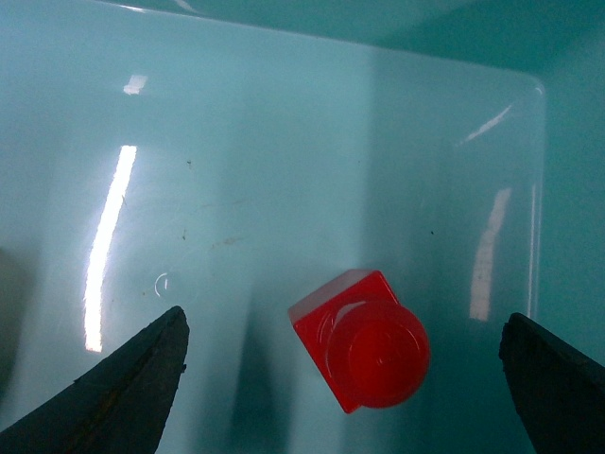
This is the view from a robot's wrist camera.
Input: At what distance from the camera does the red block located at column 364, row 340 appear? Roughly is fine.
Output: 9 centimetres
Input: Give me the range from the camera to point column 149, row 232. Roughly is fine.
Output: 14 centimetres
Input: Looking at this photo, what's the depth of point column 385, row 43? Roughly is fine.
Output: 15 centimetres
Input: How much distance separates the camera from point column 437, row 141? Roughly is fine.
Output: 16 centimetres
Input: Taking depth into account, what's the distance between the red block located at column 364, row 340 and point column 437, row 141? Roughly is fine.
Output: 10 centimetres
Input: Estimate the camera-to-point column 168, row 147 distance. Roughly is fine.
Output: 15 centimetres
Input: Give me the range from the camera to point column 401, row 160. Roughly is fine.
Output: 15 centimetres
